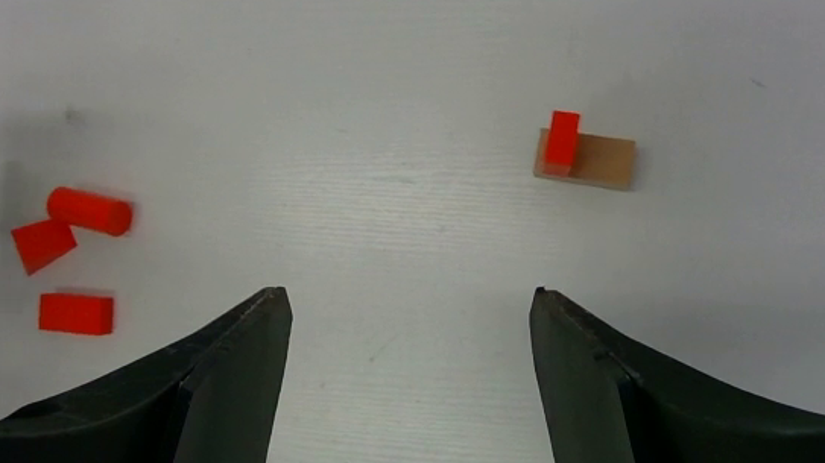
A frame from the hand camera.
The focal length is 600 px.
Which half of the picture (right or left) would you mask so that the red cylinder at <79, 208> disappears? left
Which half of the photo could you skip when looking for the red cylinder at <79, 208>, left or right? right
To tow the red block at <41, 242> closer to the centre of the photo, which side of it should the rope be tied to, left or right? right
